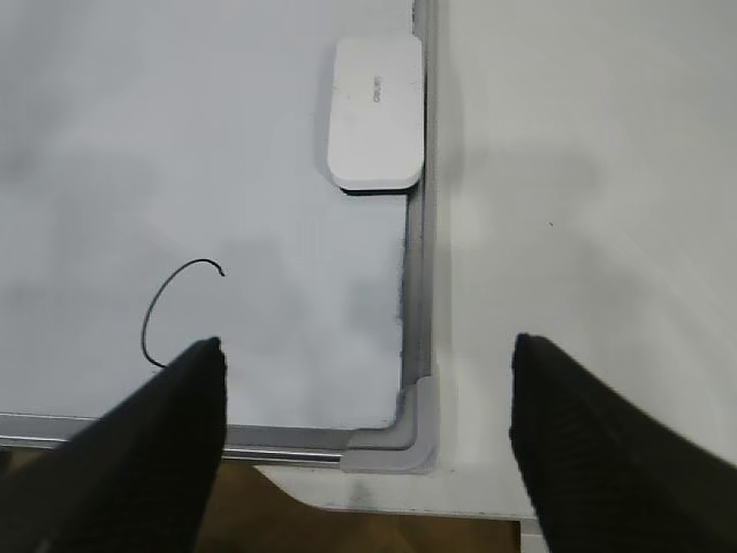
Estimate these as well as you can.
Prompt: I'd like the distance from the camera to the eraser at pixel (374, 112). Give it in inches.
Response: 14.2

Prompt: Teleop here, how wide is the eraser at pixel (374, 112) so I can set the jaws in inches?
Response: 2.4

